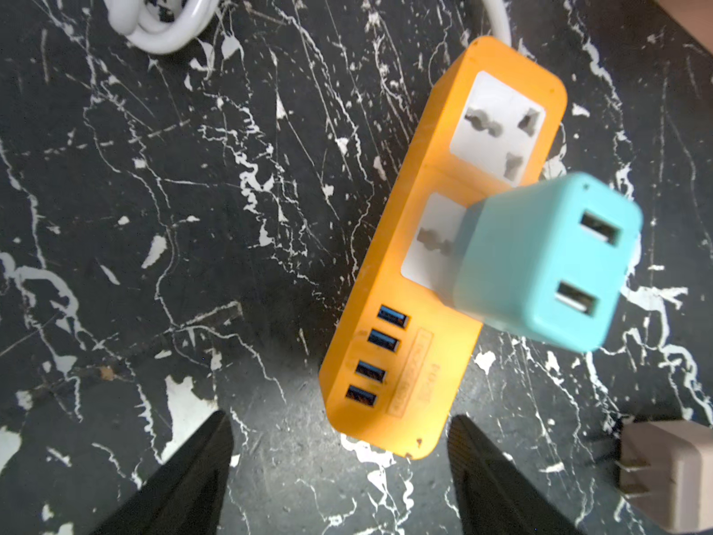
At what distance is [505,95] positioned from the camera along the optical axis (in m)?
0.120

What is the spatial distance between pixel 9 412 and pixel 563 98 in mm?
257

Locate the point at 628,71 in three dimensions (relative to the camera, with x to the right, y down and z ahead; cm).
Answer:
(14.7, -9.9, 16.7)

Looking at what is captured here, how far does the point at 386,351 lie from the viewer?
11.5 centimetres

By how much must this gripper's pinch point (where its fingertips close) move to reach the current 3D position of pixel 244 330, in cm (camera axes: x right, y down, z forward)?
(-4.6, -2.3, 3.7)

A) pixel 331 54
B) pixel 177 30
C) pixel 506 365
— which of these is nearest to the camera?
pixel 177 30

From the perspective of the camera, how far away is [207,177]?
0.417 feet

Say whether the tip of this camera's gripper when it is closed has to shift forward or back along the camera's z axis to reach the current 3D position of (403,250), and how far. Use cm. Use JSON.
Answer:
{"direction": "forward", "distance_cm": 1.8}

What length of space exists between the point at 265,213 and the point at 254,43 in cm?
7.0

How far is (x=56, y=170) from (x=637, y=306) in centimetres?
29.1

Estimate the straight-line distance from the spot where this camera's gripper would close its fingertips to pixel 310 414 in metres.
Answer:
0.051

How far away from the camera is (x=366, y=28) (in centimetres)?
13.8

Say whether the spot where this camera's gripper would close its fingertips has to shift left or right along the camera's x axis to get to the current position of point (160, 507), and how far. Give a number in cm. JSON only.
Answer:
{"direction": "left", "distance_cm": 3.4}

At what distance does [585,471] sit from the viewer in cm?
17.3

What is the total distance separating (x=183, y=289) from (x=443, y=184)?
11.6cm

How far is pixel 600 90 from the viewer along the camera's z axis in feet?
0.537

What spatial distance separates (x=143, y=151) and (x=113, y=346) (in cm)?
7.9

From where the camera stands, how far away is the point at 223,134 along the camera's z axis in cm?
12.8

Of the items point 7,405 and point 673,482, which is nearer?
point 7,405

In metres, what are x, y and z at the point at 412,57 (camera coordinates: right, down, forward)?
(0.026, -0.094, 0.142)

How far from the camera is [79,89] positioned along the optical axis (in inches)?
4.58

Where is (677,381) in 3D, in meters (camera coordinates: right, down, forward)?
(0.185, 0.062, 0.182)

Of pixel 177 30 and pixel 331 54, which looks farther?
pixel 331 54

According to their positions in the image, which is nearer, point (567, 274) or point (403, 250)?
point (567, 274)

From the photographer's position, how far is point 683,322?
0.181 meters

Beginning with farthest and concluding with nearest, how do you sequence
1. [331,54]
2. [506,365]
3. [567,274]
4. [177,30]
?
1. [506,365]
2. [331,54]
3. [177,30]
4. [567,274]

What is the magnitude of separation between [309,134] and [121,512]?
5.11 inches
